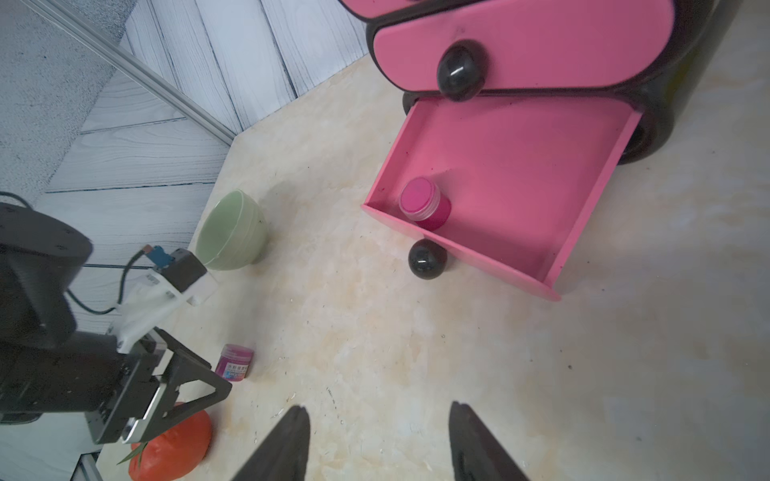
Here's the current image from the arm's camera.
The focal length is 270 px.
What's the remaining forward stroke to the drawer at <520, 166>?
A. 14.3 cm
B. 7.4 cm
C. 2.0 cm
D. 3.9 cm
A. 14.3 cm
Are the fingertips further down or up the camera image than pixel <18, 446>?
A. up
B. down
A. up
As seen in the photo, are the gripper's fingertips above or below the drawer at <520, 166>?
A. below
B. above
A. below
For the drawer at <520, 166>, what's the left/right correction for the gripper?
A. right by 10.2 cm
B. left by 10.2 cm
A. right by 10.2 cm
